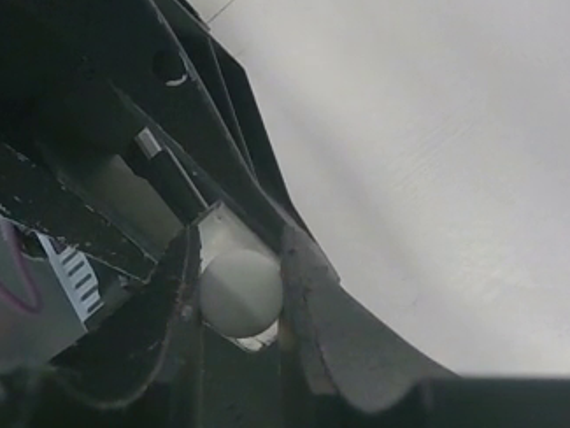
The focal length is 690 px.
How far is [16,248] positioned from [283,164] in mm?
235

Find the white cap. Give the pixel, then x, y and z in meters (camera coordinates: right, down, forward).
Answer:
(241, 283), at (-0.011, 0.017, 0.168)

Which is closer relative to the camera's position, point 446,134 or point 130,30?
point 130,30

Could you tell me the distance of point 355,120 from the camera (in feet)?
1.561

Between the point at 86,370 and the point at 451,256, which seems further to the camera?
the point at 451,256

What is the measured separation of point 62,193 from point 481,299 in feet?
1.065

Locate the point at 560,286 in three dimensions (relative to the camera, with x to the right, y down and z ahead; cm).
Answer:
(16.3, 4.2, 41.8)

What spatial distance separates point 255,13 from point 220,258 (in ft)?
1.260

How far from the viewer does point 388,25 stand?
47.8 cm

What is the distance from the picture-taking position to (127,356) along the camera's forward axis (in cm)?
8.4

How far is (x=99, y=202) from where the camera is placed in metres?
0.172

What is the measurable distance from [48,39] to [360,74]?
1.135 feet

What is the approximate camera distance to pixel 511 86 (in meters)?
0.444

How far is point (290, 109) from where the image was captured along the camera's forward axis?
1.620ft

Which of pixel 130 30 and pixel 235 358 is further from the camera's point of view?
pixel 235 358

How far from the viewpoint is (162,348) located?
87 mm

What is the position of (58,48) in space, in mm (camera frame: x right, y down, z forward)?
(-55, -40, 161)

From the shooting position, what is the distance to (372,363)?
0.084 metres
